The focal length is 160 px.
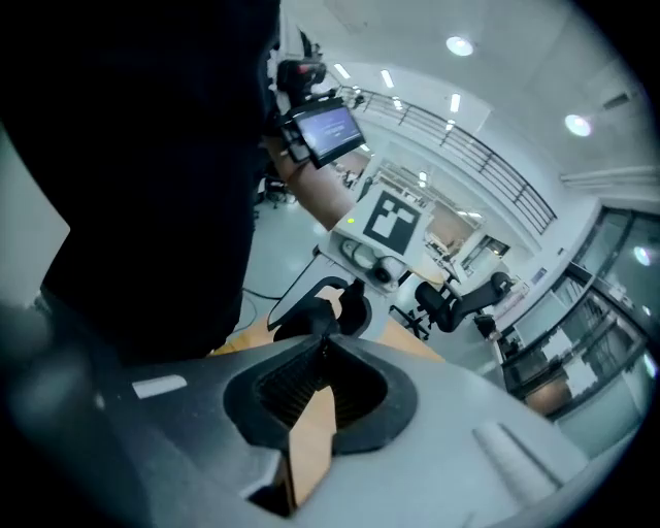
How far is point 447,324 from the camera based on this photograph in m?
1.202

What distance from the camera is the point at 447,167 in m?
2.996

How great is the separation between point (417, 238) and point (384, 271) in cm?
5.0

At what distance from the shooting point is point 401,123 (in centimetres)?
333.6

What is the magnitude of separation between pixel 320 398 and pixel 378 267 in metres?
0.364

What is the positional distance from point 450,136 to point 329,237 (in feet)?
16.947

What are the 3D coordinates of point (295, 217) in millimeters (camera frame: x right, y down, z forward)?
(-597, -788, 2868)

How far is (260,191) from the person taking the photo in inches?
67.55

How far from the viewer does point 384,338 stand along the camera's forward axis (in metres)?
0.527

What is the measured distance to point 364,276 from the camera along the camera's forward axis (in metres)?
0.163

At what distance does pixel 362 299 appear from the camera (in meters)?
0.164

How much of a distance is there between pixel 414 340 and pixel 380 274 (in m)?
0.629

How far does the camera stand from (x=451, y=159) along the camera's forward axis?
110.57 inches

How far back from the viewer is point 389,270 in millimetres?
144

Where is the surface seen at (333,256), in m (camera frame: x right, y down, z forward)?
(0.007, -0.003, 0.163)

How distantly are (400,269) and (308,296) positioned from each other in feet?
0.319

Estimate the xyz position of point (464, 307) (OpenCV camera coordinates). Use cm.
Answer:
(125.1, 44.8, 111.1)
